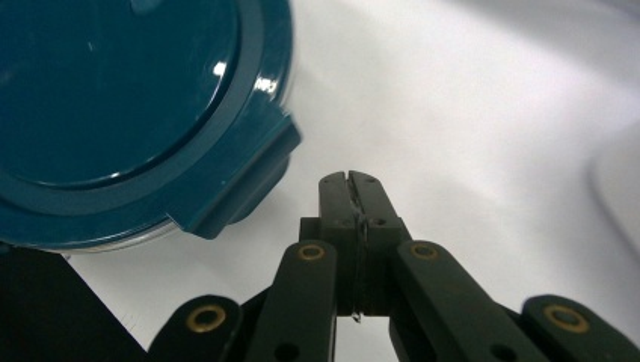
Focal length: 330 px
As far as I can tell, point (88, 73) is 12.0 cm from the camera.
The camera sees point (139, 267) at a depth of 17.0 cm.
The front-to-back separation from point (361, 261) back to point (341, 104) is 10.5 cm.
Seen from the camera, point (103, 317) lies at a depth of 16.3 cm.
The segment joining point (88, 73) and point (139, 267) has a length of 10.0 cm.
The distance of point (337, 50) from point (341, 104) is about 3.6 cm.
In camera coordinates, point (292, 196) has a depth of 17.3 cm.
